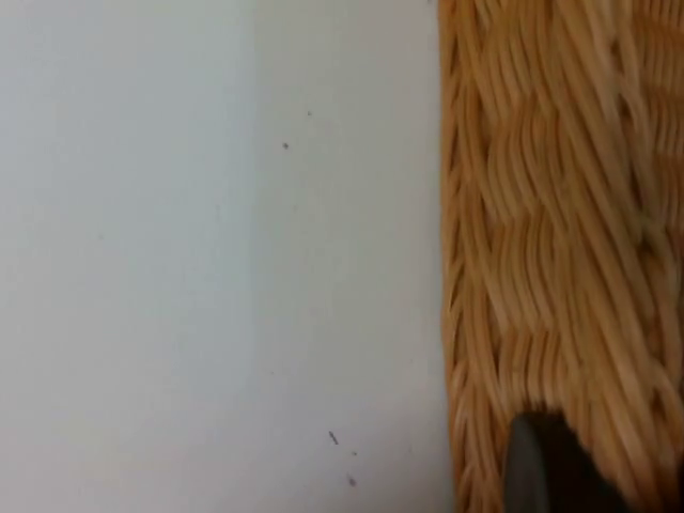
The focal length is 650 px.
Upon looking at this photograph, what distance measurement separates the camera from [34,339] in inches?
5.30

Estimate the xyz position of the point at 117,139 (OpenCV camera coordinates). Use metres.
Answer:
(-0.052, -0.029, 0.149)

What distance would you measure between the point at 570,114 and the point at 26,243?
111 millimetres

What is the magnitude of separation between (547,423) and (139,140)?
0.349 ft

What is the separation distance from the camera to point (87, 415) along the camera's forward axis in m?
0.141

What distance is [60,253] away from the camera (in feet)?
0.457

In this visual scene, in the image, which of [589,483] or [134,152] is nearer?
[589,483]

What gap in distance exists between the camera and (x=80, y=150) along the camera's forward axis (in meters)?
0.145

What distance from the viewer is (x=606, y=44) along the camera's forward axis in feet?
0.389

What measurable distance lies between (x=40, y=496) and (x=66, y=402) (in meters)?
0.019

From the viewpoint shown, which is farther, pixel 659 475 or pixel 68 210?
pixel 68 210

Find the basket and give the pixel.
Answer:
(557, 236)

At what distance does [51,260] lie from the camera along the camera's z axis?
138 millimetres

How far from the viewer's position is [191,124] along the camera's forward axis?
6.16 inches

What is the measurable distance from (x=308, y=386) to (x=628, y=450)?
0.268 feet

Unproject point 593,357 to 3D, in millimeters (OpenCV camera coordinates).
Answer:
(42, 15, 112)

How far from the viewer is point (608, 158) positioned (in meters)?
0.116

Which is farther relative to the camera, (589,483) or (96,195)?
(96,195)
